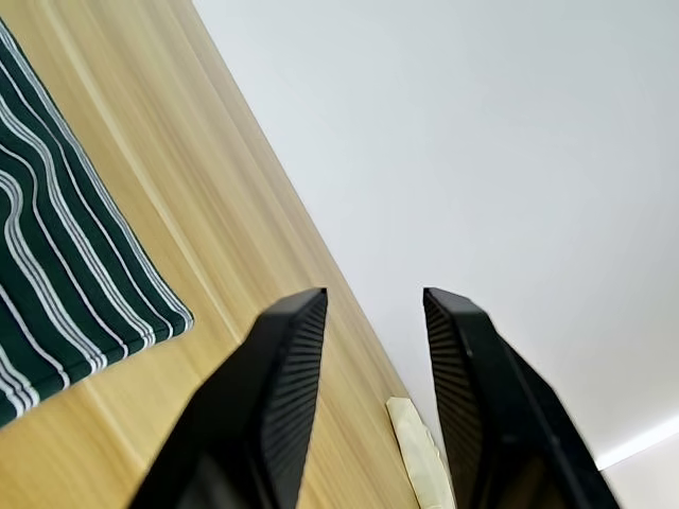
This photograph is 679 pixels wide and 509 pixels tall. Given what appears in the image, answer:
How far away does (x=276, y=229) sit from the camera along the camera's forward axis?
1.587 ft

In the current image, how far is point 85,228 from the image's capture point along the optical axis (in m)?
0.186

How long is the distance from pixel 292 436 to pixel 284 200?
0.545 metres

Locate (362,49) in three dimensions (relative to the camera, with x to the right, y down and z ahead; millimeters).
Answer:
(31, -376, 547)

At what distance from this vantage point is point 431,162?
0.586m

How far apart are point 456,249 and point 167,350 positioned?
1.753ft

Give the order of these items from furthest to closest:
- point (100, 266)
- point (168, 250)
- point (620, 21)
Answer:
point (620, 21) → point (168, 250) → point (100, 266)

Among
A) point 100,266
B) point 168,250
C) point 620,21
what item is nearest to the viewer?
point 100,266

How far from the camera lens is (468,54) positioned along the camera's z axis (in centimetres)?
54.3

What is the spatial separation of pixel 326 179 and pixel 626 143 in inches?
21.09

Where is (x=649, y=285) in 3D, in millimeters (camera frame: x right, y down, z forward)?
(592, 29, 619)

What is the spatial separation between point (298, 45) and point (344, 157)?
19.8 centimetres

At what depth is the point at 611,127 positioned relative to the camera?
0.559 metres

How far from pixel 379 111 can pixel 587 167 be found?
0.386 m

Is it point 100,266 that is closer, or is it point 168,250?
point 100,266

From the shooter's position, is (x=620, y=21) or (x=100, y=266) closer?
(x=100, y=266)

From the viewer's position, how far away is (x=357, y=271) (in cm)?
64.1

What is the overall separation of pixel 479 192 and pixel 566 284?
9.82 inches

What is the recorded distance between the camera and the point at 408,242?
2.039ft

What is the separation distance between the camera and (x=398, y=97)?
563mm

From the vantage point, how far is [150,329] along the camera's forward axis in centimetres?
19.2

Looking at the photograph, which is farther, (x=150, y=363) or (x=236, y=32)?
(x=236, y=32)

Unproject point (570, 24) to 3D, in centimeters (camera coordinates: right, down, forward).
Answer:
(37.4, -40.8, 52.5)
